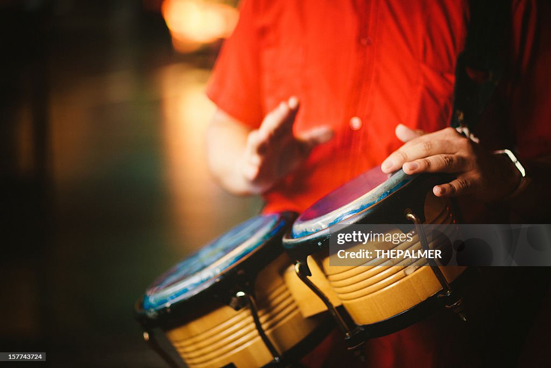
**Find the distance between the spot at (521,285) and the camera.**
23.2 in from the camera.

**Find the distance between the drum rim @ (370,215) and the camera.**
18.7 in from the camera.

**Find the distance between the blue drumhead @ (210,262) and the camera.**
22.8 in from the camera.

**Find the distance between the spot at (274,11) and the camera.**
26.8 in from the camera.

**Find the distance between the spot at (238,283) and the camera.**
21.2 in from the camera.

